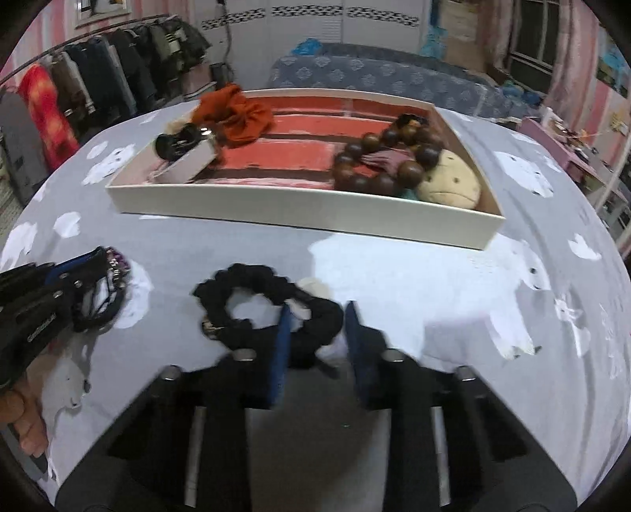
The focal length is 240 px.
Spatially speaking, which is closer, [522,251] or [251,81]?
[522,251]

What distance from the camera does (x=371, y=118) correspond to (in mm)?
288

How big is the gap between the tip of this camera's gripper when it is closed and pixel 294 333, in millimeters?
22

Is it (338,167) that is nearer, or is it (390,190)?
(390,190)

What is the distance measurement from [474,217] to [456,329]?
0.232 feet

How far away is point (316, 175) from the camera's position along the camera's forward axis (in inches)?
7.95

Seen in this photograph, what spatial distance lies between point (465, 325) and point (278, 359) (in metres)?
0.106

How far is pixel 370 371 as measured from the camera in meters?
0.075

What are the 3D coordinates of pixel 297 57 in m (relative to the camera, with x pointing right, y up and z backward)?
(-0.095, 1.058, -1.021)

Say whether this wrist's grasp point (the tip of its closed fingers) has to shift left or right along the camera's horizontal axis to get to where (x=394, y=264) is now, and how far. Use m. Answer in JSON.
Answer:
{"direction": "right", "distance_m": 0.048}

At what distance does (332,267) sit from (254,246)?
5.3 centimetres

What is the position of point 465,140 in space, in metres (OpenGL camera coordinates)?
(0.204, 0.150, -0.260)

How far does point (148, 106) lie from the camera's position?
1309mm

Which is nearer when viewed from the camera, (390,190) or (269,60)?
(390,190)

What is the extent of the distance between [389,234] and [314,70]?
1.331 m

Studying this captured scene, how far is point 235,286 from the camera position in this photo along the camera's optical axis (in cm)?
12.6

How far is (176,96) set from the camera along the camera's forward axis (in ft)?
5.742

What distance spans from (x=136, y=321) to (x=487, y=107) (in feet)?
5.908

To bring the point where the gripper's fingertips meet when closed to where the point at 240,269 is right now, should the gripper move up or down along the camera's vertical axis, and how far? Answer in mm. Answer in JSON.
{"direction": "up", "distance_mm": 27}

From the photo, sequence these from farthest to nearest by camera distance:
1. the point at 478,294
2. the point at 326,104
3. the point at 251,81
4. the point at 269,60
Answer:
the point at 251,81 > the point at 269,60 > the point at 326,104 > the point at 478,294

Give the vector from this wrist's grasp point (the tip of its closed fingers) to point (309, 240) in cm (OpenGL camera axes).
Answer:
(-0.4, 4.3, -3.0)

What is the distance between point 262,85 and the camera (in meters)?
2.707

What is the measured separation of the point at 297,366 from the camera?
4.26 inches

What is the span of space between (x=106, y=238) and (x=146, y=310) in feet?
0.352

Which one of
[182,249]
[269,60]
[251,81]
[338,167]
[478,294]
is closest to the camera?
[478,294]

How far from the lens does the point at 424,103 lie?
27.0 cm

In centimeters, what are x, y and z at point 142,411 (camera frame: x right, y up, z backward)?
(-5.0, -4.7, -4.5)
